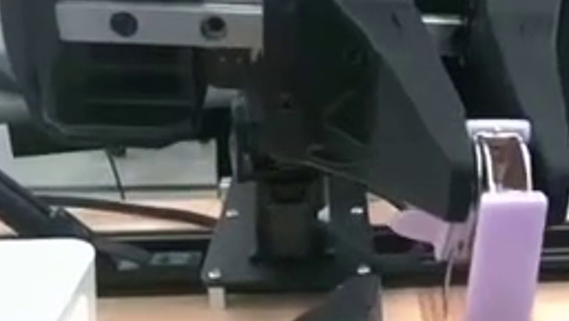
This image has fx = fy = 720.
the spot at (x=246, y=45) distance from viewpoint	181 mm
range to the spot at (x=222, y=40)	180 mm
camera-to-spot at (x=54, y=114) distance	190 mm
viewer distance to the spot at (x=512, y=40)	137 mm
measured depth of the spot at (x=74, y=136)	194 mm
